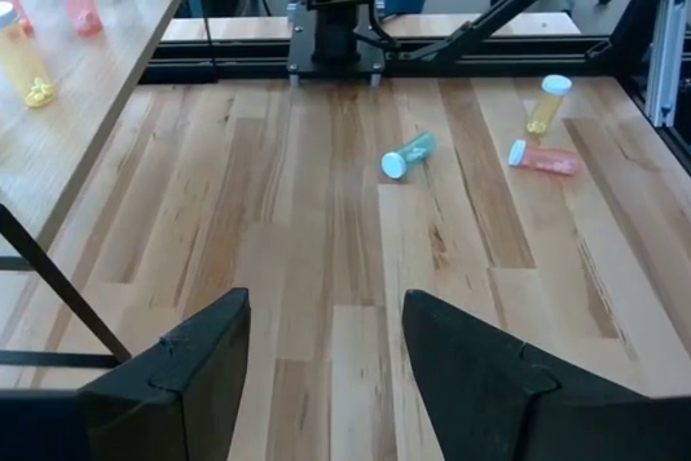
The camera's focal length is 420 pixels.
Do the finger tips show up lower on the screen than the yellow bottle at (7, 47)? Yes.
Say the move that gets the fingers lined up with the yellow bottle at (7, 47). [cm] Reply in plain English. Approximately 19.3 centimeters left and 7.8 centimeters up.
